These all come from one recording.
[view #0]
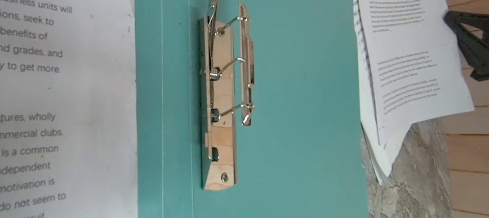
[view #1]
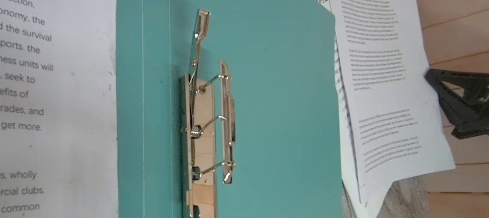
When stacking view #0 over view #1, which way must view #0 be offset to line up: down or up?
Down.
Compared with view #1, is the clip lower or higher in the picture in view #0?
Higher.
